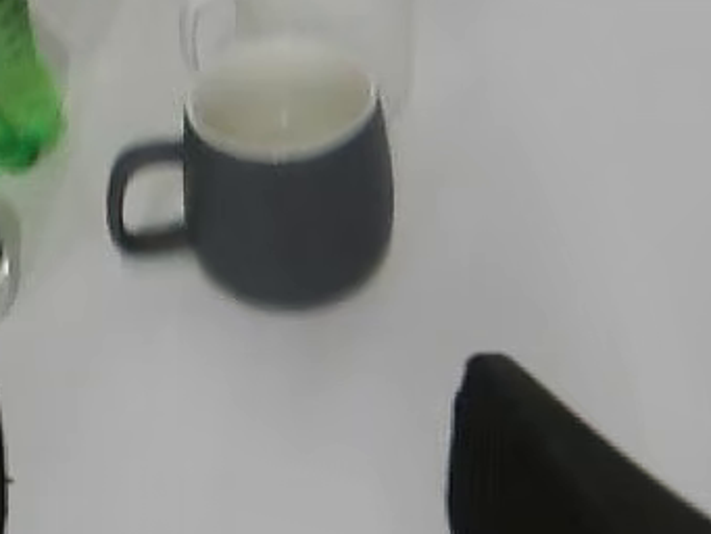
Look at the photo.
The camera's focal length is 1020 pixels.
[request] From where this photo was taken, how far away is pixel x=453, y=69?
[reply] I'd estimate 53.7 centimetres.
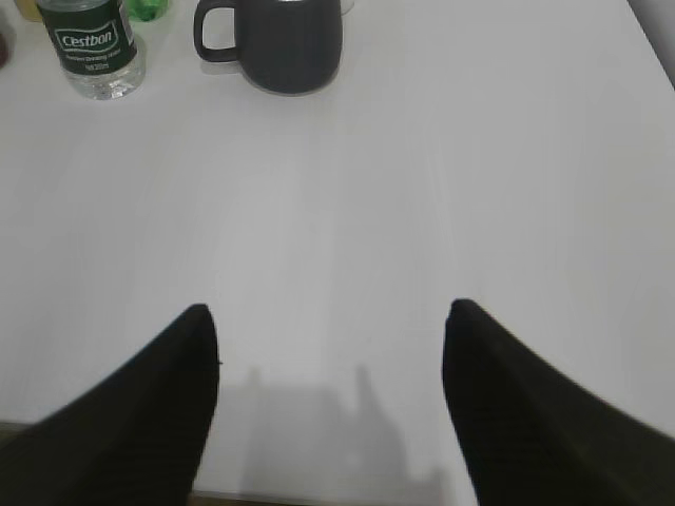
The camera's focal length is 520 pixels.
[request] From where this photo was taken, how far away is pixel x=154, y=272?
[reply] I'd estimate 32.0 centimetres.
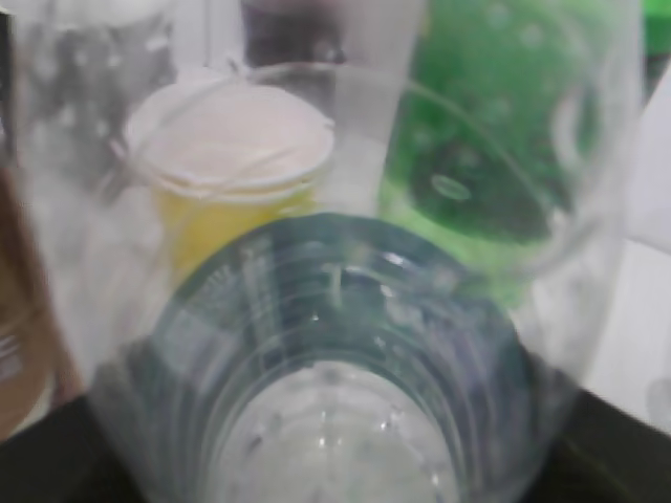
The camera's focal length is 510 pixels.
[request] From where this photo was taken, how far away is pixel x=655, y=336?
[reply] I'd estimate 22.1 centimetres.
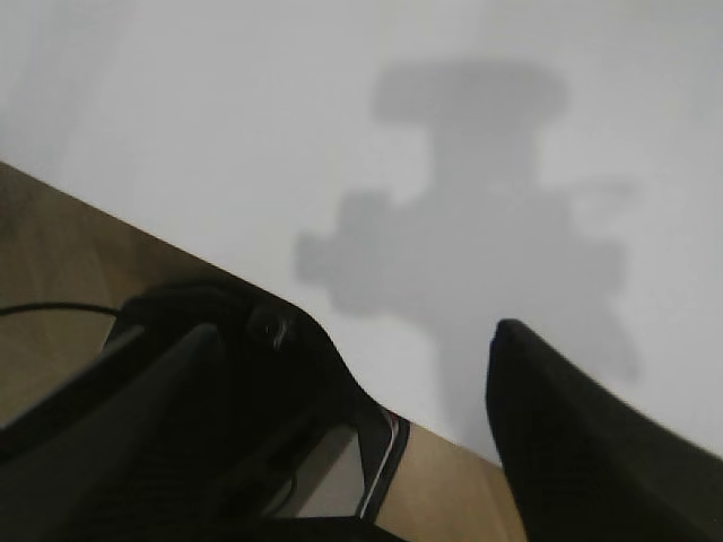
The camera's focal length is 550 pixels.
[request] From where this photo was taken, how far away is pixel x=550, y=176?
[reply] I'd estimate 25.0 centimetres.
